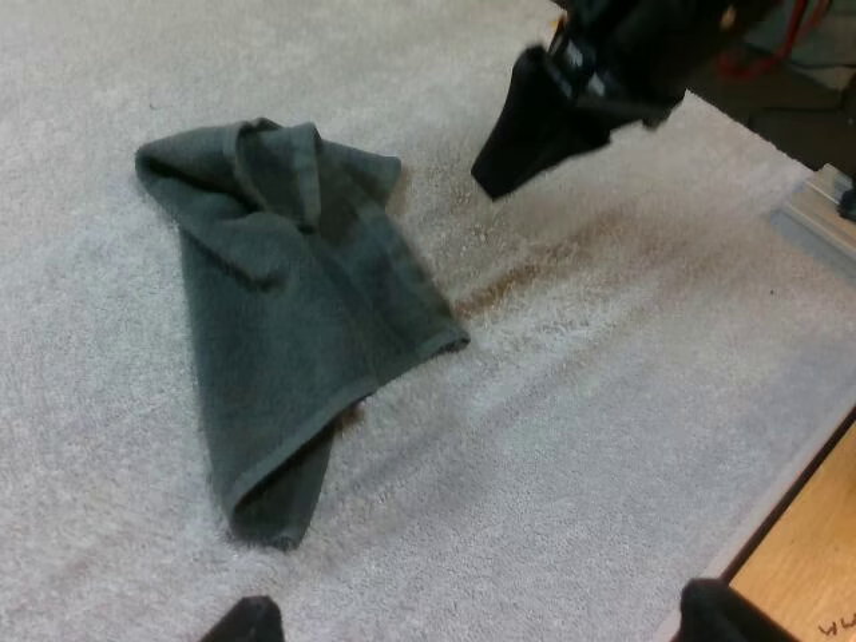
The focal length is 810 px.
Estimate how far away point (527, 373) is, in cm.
47.5
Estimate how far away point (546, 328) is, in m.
0.498
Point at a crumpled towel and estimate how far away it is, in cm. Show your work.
Position in the image: (296, 308)
Opposite edges: (193, 350), (439, 291)
Apparent size = sqrt((439 - 193)**2 + (350 - 291)**2) = 253 px
Real size ~ 14.7 cm
Distance = focal length * real size / apparent size = 810 * 14.7 / 253 = 47.1 cm
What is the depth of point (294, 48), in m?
0.607
